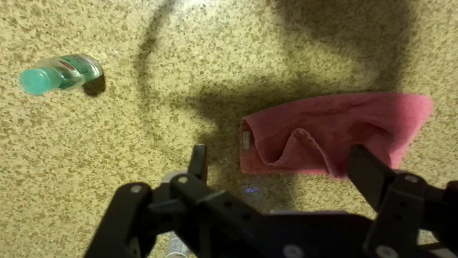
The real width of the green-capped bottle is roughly 3.6 centimetres.
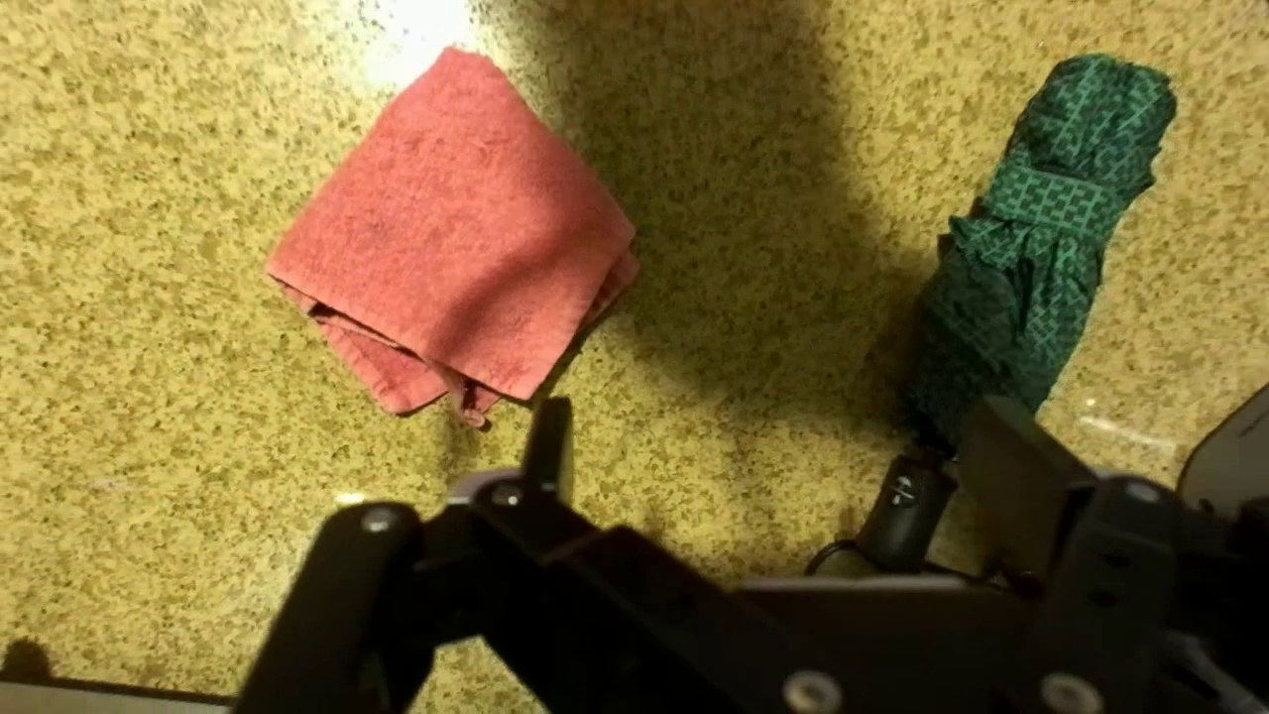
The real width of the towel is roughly 15.6 centimetres.
